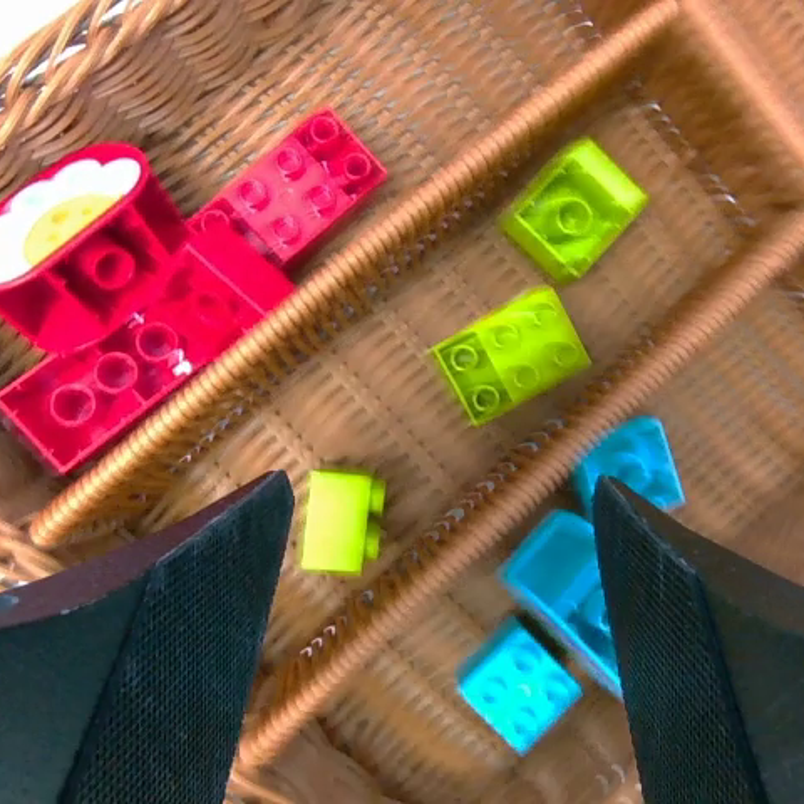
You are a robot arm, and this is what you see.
**In the camera image, which one lacks the other on its left side: the green brick located at (580, 201) or the red lego located at (290, 200)?
[A] the green brick
[B] the red lego**
[B] the red lego

**Hit the green brick located at (580, 201) from its right side, as seen in the image: would it move toward the picture's middle?
[A] yes
[B] no**
[A] yes

**If paint floods the photo upward from the bottom, does the green brick located at (580, 201) stay clear of it longer than the yellow-green brick located at (345, 501)?
[A] no
[B] yes**
[B] yes

